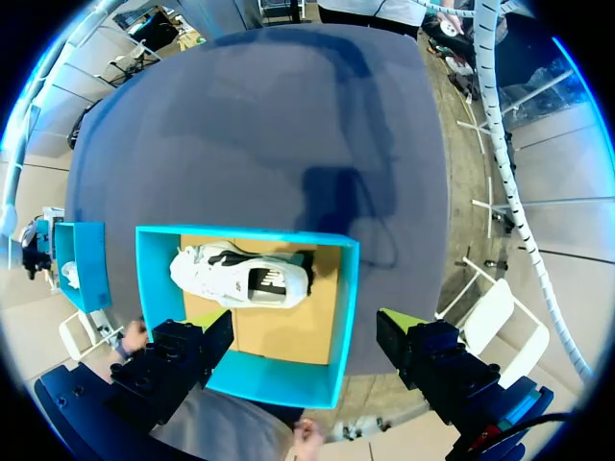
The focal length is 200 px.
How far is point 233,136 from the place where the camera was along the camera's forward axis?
39.2 centimetres

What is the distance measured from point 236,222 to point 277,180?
0.119 meters

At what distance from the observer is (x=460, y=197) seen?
1.077 metres

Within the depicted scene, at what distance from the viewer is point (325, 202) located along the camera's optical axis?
38.5 centimetres

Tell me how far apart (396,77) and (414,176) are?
0.900ft

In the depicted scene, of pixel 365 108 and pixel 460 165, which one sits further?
pixel 460 165

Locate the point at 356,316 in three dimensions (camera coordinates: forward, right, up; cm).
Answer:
(39.0, 10.4, -16.9)

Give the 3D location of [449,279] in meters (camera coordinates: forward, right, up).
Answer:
(1.114, 0.976, -0.306)

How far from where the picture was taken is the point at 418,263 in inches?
14.82

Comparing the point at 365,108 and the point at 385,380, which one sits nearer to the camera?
the point at 365,108

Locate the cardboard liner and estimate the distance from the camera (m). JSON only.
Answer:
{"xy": [280, 336], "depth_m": 0.397}

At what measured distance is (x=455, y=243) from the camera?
1099 millimetres

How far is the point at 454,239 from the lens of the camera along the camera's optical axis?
109.8 centimetres

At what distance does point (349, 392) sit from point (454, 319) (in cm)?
97.1

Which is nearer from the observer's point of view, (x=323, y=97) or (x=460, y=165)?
(x=323, y=97)

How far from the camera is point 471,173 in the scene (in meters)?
1.060

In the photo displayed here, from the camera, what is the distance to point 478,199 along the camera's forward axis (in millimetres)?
1067

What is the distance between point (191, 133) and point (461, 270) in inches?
63.73
